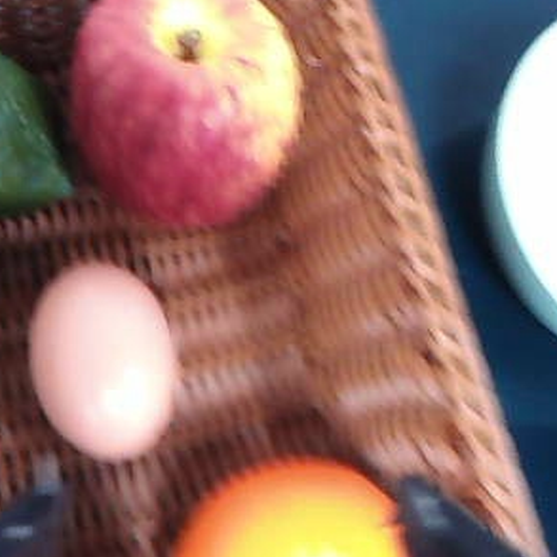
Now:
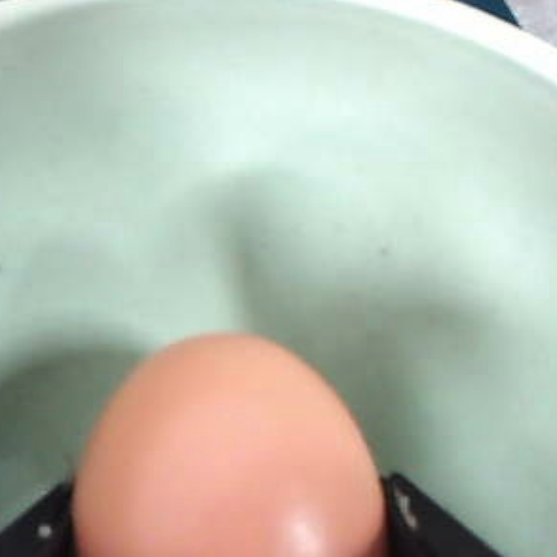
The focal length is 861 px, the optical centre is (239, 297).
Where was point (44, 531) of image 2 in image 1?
on the gripper
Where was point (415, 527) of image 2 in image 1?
on the gripper
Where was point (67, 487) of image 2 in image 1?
on the gripper
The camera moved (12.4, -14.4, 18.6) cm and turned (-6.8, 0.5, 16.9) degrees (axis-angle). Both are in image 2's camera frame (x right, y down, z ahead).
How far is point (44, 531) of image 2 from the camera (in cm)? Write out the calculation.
In image 1: it moves with the camera, so can't triangulate
Depth by eye: about 10.7 cm
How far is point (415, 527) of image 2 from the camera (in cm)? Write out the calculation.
In image 1: it moves with the camera, so can't triangulate
Depth by eye: about 10.8 cm
